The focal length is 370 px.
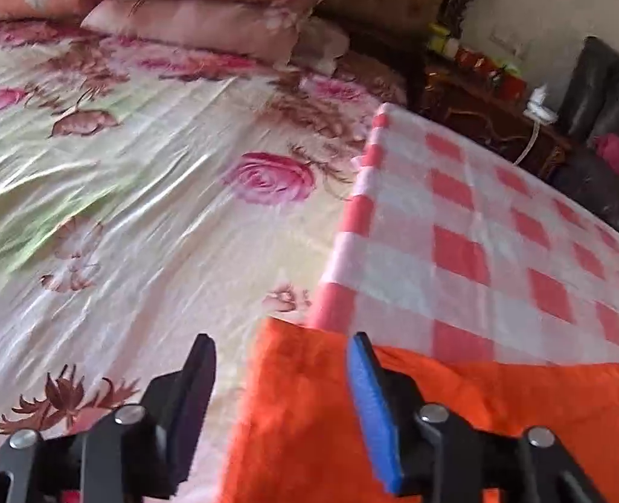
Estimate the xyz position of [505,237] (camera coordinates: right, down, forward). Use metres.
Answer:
(0.216, -0.015, 0.370)

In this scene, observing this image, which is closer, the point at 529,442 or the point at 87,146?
the point at 529,442

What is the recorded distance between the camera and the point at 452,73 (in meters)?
1.01

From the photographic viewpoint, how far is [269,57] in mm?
899

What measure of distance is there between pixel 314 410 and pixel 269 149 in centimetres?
47.6

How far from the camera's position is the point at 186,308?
0.35 meters

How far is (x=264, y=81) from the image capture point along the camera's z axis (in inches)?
31.49

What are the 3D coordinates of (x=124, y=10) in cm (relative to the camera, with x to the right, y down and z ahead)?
(-50.4, -67.9, 78.6)

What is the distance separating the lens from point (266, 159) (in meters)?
0.56

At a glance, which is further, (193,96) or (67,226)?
(193,96)

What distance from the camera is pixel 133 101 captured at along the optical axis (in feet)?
1.98

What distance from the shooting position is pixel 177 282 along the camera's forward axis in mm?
368

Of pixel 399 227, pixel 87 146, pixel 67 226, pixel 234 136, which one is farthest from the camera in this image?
pixel 234 136

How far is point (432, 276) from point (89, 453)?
0.28 meters

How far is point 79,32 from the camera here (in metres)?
0.84

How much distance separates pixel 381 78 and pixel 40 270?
3.568 ft

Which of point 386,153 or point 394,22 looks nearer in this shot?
point 386,153

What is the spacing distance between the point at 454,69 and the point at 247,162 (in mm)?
917

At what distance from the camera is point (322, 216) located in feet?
1.66

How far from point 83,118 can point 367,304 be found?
0.57 metres

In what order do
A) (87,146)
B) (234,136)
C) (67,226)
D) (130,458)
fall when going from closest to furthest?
(130,458)
(67,226)
(87,146)
(234,136)

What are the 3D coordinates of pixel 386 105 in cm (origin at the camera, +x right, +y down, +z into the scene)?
(12.0, -22.3, 53.4)

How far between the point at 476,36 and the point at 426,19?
0.24m
